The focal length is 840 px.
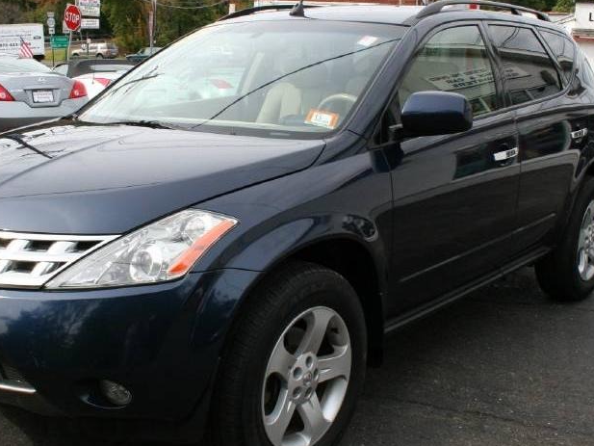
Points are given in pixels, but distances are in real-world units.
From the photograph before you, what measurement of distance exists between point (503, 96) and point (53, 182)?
8.06 feet

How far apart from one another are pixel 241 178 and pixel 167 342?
62 centimetres

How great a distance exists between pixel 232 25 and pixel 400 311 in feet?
5.72

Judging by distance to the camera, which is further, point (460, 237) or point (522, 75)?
point (522, 75)

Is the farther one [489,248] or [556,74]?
[556,74]

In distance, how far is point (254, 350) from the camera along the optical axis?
8.66 ft

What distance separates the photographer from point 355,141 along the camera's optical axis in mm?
3260

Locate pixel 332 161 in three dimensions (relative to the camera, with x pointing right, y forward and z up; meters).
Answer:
(0.13, 3.12, 0.23)

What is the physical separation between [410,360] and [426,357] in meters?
0.10

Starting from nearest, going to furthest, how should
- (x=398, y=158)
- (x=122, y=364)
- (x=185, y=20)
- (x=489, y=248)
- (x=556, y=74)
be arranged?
(x=122, y=364)
(x=398, y=158)
(x=489, y=248)
(x=556, y=74)
(x=185, y=20)

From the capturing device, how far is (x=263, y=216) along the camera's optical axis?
108 inches

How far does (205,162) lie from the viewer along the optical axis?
289 cm

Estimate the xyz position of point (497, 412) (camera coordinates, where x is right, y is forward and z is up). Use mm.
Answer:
(853, 3675, -810)

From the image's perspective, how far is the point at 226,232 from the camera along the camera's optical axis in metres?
2.62

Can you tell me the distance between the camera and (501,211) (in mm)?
4134

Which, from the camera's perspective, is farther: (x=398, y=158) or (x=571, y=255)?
(x=571, y=255)

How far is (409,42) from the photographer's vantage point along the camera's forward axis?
3.68m

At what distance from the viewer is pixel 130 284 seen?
8.11ft

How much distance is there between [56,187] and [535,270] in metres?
3.40

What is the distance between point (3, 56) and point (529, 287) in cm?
924

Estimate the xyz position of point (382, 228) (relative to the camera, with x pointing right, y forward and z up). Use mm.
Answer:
(330, 3275, -22)

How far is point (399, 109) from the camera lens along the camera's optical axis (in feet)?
11.5

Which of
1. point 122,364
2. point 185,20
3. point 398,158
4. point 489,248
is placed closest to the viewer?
point 122,364
